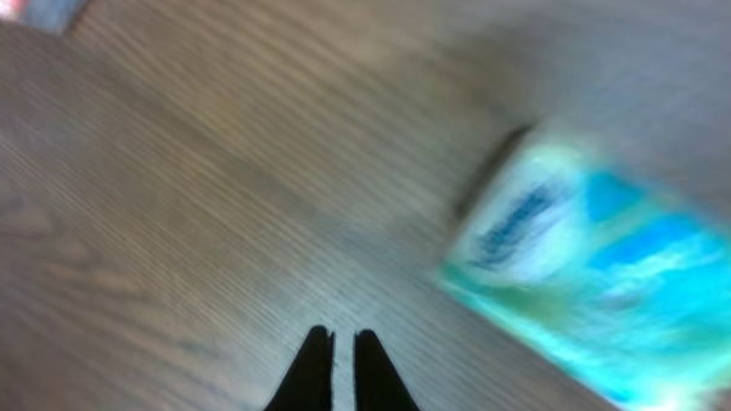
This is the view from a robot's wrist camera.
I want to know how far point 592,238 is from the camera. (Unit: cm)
About 12.0 cm
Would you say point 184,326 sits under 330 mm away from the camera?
Yes
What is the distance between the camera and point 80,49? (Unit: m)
About 0.177 m
